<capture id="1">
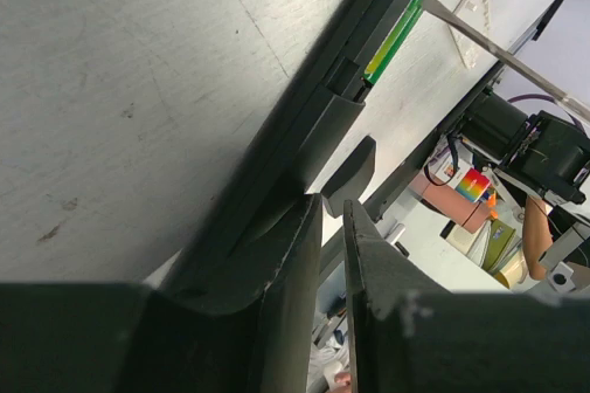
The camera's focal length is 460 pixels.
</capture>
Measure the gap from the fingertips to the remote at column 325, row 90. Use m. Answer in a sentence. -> The distance separating the remote at column 325, row 90 from the fingertips is 0.046 meters.
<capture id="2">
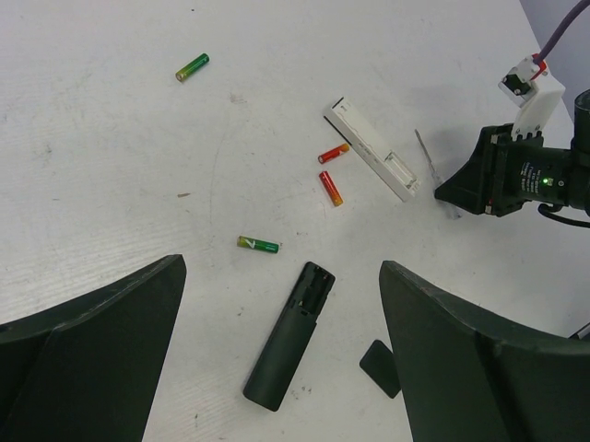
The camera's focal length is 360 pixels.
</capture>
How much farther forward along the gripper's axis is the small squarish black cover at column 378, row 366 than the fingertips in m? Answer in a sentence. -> To be level with the small squarish black cover at column 378, row 366, the gripper must still advance 0.052 meters.
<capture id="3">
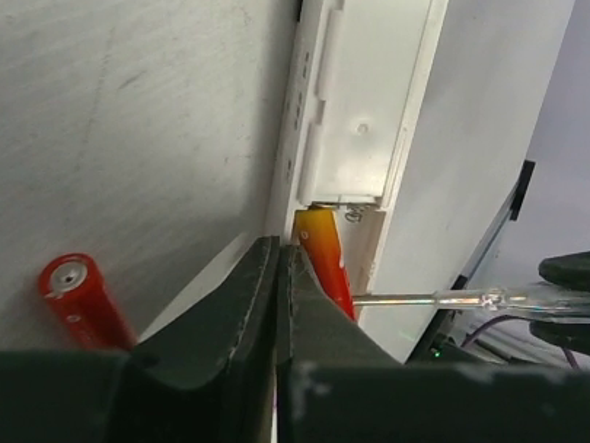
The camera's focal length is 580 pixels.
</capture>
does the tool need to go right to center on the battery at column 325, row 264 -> yes
